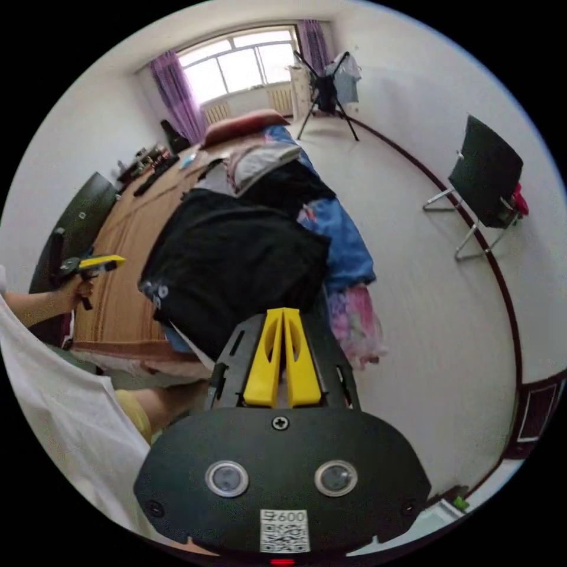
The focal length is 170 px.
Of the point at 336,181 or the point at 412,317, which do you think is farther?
the point at 336,181

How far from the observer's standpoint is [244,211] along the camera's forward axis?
0.29 metres

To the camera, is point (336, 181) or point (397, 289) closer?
point (397, 289)

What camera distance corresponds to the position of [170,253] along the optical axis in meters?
0.29

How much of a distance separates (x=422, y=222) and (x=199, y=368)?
5.499ft

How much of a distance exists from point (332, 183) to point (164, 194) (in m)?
1.32

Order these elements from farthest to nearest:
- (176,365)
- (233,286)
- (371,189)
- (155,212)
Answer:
(371,189)
(155,212)
(176,365)
(233,286)

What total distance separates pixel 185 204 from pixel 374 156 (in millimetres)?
2149

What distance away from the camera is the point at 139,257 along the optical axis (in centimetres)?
58.3

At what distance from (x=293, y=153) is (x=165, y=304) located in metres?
0.64

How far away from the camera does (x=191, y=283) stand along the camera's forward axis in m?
0.27

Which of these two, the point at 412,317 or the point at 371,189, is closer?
the point at 412,317

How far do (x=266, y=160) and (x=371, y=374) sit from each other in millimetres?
1105

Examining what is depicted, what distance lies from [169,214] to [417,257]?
151.7 centimetres

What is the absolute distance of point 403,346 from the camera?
2.554 feet

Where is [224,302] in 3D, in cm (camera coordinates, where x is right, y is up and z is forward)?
(-9.4, -1.8, 26.3)

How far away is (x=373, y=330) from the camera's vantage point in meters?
0.36

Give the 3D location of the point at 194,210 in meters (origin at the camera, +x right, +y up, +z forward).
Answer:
(-0.191, 0.176, 0.311)

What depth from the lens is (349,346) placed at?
35.0 cm

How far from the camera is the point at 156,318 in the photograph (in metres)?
0.33

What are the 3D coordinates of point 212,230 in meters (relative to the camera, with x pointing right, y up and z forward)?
(-0.133, 0.116, 0.290)

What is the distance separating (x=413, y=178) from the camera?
1.19m

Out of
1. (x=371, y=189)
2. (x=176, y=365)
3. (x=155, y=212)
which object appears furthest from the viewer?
(x=371, y=189)
